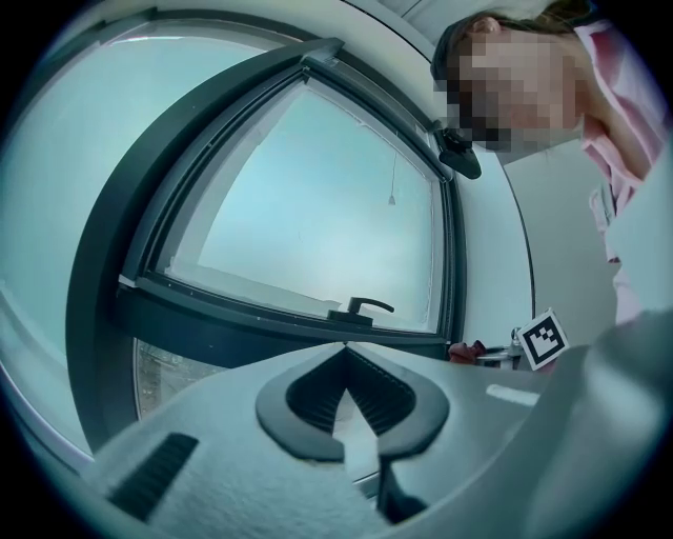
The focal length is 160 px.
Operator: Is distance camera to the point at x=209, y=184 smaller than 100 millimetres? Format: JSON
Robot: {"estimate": false}
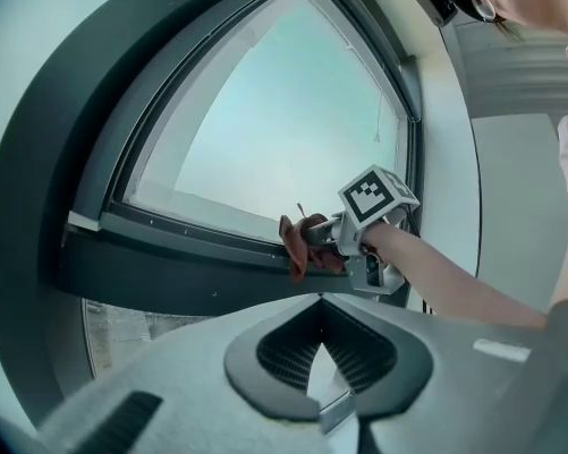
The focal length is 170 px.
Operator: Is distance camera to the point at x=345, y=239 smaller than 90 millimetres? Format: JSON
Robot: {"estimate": false}
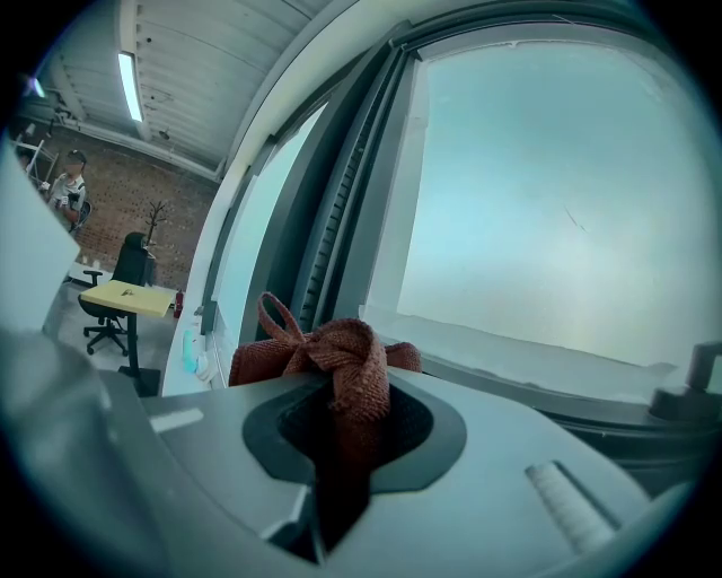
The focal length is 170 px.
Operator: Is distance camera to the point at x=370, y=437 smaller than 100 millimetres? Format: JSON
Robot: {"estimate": true}
